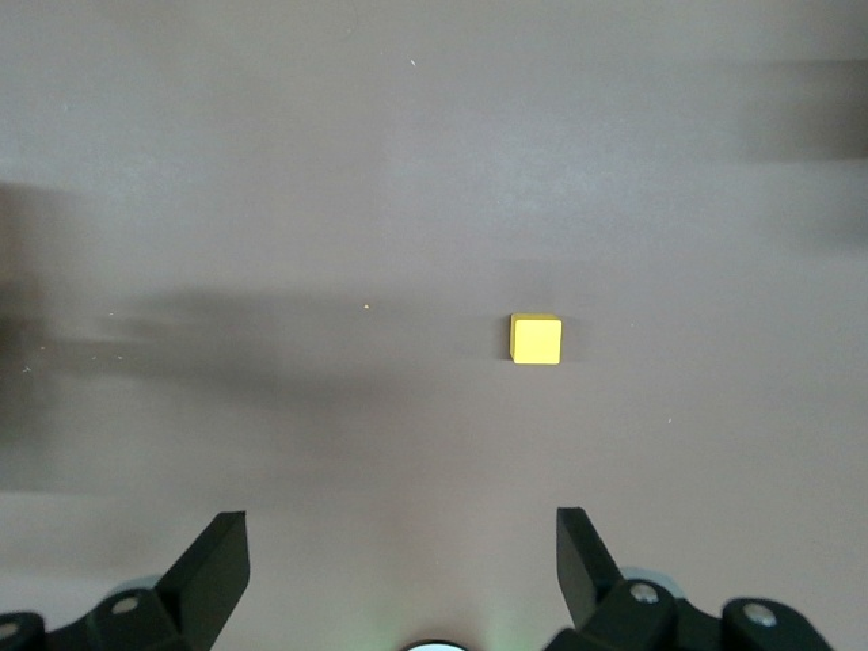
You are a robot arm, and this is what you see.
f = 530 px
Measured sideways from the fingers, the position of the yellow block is 122 millimeters to the right.
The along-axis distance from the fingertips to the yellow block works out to 407 millimeters.
